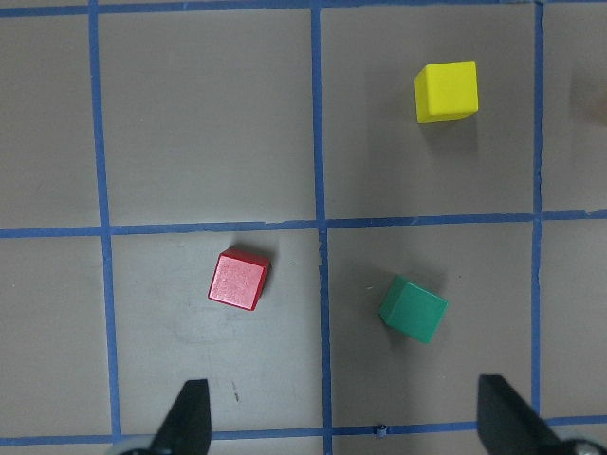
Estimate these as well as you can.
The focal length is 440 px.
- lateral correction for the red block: left
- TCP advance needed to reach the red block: 27.8 cm
